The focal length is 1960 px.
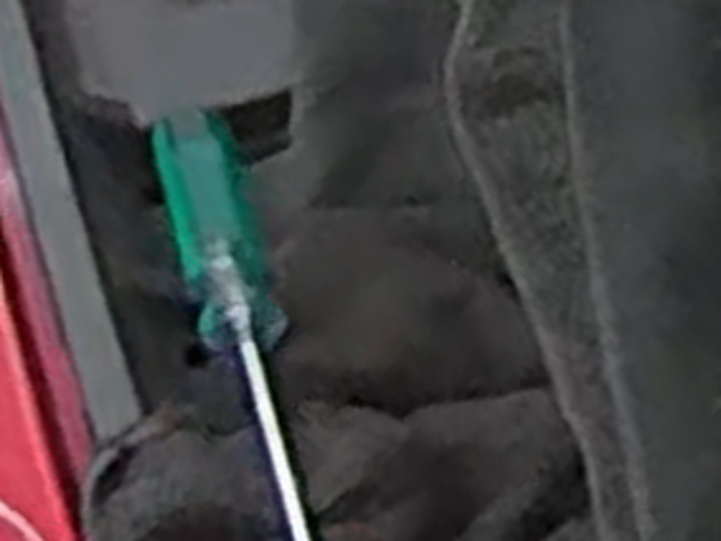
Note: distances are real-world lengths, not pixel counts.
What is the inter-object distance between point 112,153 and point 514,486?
17.3cm

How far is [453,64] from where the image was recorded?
0.578 m

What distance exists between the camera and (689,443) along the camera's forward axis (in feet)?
1.688

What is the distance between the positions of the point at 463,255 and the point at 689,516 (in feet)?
0.324

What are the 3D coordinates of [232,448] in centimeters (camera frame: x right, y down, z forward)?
(-3.4, 4.8, 53.4)

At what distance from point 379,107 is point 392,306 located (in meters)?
0.067

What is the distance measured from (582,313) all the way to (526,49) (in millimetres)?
91

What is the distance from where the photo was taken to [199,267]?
0.568 meters

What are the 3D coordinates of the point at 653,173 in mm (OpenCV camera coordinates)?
(83, -27, 549)

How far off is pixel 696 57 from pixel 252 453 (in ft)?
0.574

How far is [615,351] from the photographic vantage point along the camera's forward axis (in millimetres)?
520

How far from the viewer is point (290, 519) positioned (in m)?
0.521

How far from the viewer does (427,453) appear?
0.515 metres

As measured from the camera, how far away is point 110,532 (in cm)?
50.9

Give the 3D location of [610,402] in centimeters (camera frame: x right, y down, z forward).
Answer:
(6.6, 3.5, 51.2)

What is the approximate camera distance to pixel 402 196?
56.8cm

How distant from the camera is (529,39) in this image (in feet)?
1.885
